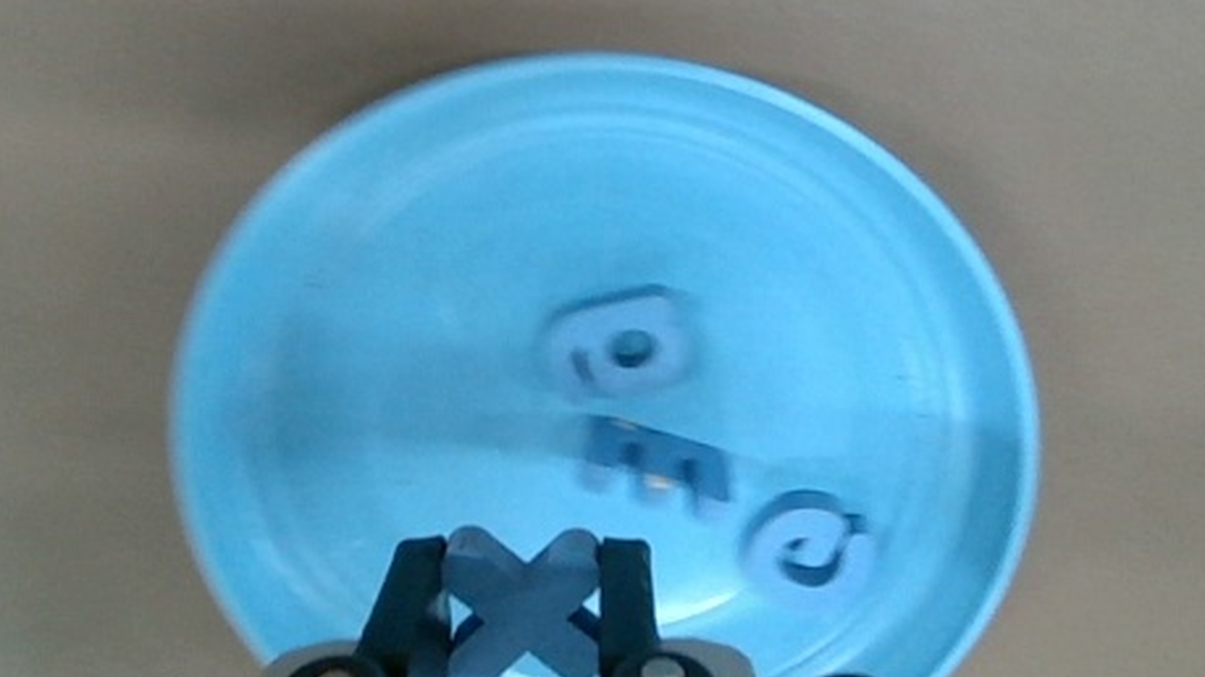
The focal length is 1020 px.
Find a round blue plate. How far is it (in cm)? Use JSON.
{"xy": [410, 363], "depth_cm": 25.0}
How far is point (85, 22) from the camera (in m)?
0.232
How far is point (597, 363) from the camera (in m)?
0.245
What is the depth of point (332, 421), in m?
0.253
